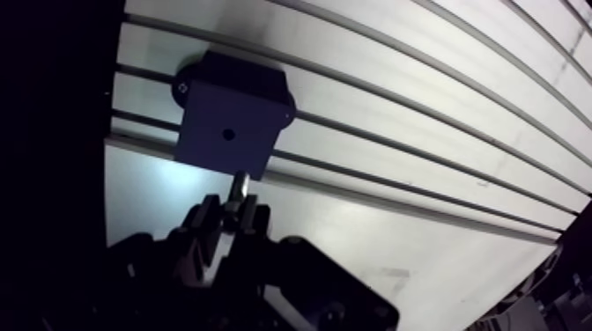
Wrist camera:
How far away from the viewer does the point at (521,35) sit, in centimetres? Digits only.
27.7

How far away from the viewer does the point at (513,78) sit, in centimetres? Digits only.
31.1

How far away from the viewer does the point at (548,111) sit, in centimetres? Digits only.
34.0

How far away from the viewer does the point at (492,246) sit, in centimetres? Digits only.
48.2

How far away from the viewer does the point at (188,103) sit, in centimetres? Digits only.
23.4

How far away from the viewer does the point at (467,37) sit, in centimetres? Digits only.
28.1

